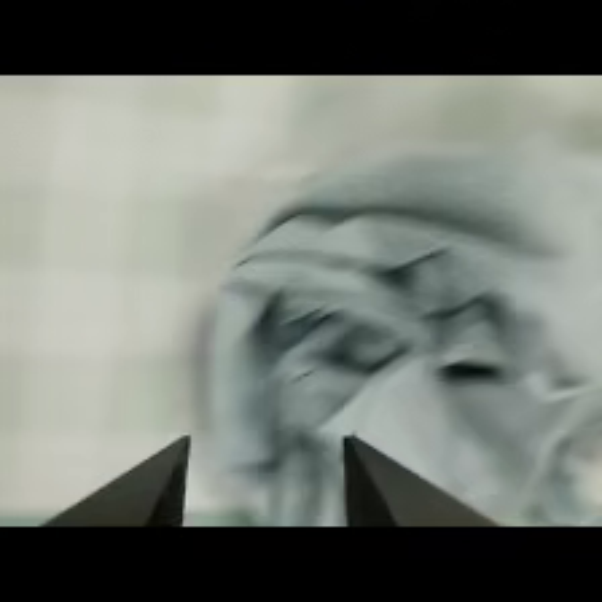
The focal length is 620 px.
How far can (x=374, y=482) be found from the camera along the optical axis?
0.522 ft

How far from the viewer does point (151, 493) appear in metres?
0.151

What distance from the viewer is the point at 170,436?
0.343 m

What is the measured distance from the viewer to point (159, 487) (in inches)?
6.14

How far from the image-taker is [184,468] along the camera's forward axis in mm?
183
